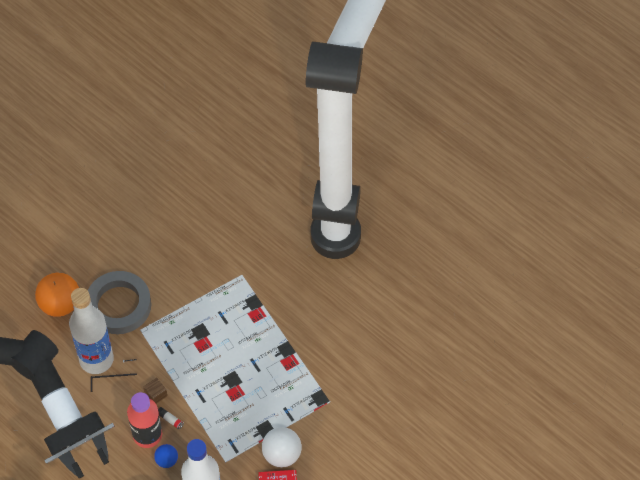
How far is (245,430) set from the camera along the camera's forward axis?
282.5 centimetres

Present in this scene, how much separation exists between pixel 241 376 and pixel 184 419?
126 millimetres

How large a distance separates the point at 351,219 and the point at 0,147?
71.0 centimetres

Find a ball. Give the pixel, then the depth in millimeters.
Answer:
(281, 447), 2740 millimeters

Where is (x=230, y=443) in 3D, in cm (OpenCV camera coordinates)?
(-15.2, 34.6, 281.3)

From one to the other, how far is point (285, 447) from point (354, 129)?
0.693 m

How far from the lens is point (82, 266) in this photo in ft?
9.799

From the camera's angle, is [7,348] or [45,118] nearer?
[7,348]

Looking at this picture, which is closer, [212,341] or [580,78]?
[212,341]

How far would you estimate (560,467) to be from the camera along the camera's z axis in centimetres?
279.2

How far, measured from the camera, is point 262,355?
9.504ft

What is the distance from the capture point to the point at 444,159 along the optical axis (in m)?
3.105

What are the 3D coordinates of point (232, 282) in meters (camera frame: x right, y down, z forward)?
(-0.157, 0.076, 2.971)

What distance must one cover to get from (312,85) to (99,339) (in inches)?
24.34

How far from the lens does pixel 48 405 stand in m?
2.606

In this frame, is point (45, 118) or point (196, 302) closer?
point (196, 302)

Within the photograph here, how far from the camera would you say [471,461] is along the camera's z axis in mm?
2797

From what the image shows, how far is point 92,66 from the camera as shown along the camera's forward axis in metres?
3.212
